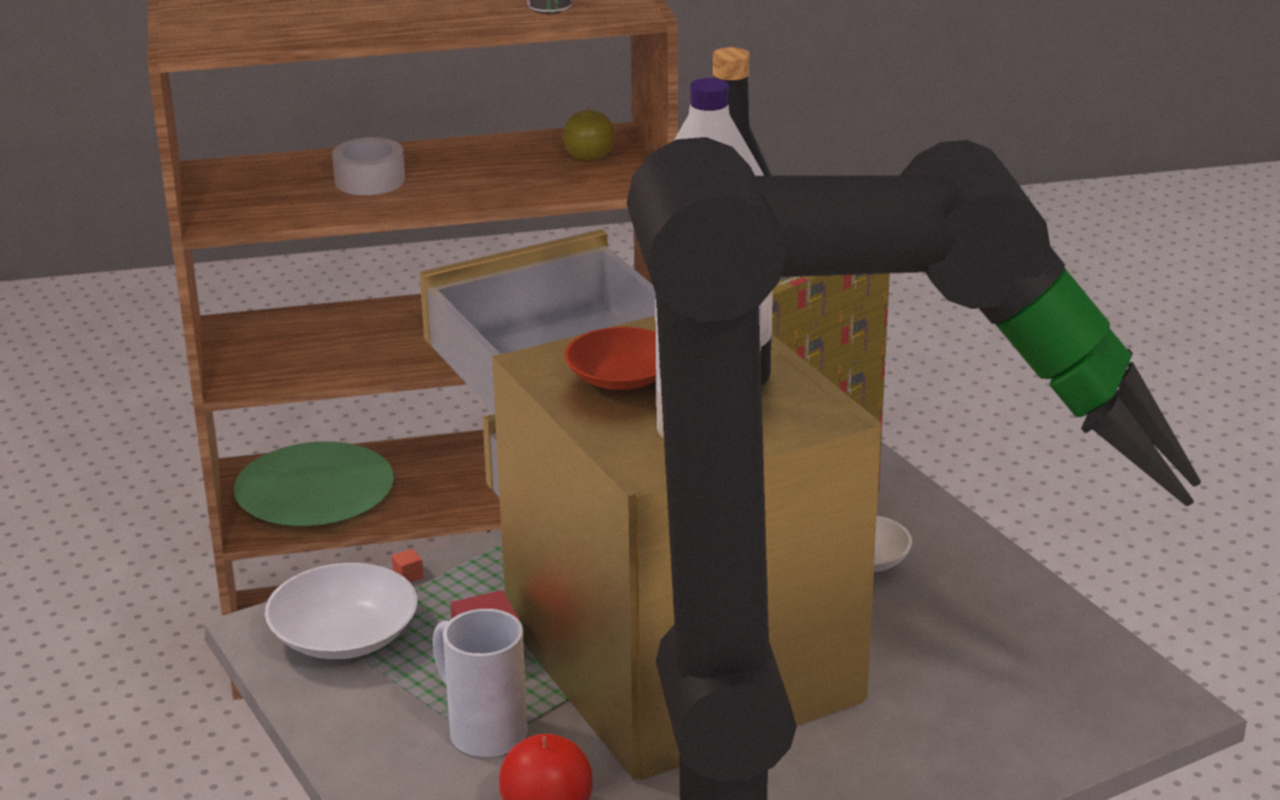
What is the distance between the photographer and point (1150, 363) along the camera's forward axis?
4.408 meters

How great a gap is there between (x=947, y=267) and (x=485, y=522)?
6.229 ft

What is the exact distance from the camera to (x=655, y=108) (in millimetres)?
3212

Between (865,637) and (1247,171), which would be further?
(1247,171)

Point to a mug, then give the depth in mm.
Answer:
[483,680], 1881 mm

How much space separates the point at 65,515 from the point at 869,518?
95.86 inches

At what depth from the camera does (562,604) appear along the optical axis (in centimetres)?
194.6

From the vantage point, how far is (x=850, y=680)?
6.441 ft

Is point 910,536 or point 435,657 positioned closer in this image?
point 435,657

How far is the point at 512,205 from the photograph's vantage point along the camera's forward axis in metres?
3.159

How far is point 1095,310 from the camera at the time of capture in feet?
5.338

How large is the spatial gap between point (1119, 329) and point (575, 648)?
111.48 inches

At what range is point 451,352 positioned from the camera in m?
2.121

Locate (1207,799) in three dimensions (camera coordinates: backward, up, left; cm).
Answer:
(-323.6, -60.2, -85.6)

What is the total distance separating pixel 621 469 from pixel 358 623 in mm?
438

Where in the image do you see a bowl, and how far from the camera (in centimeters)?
(341, 610), 211.5 centimeters

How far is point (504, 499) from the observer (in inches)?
79.47

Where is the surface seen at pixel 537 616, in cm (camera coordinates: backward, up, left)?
(-201.5, -20.3, 9.6)

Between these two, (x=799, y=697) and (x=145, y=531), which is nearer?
(x=799, y=697)
